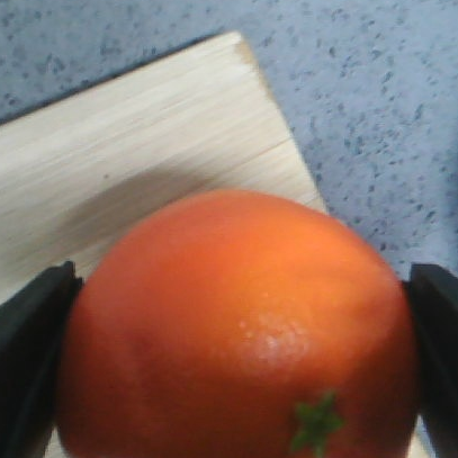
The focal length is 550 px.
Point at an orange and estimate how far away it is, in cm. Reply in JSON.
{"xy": [239, 334], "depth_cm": 8.3}
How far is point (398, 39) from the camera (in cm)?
18.9
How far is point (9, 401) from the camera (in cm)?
8.3
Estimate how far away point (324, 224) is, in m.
0.105
